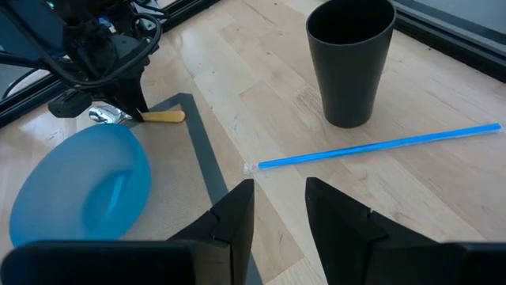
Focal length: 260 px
Prompt: Is the blue straw near <473, 131> more or less of a hazard to an arm working on the left side of the view than to one on the right?
1. more 2. less
Response: 2

Prompt: If the black plastic cup near <350, 24> and the blue straw near <473, 131> are sorted by x with reverse=True, which ends up last, the black plastic cup near <350, 24> or the blue straw near <473, 131>?
1. the black plastic cup 2. the blue straw
Response: 1

Prompt: Which way should the blue bowl near <81, 199> slide to reach the farther side edge of the photo, right or left?
1. right 2. left
Response: 1

Prompt: To approach the black plastic cup near <350, 24> from its side facing away from the gripper, should you come in from the right or left, in the camera's view?
1. left 2. right
Response: 2

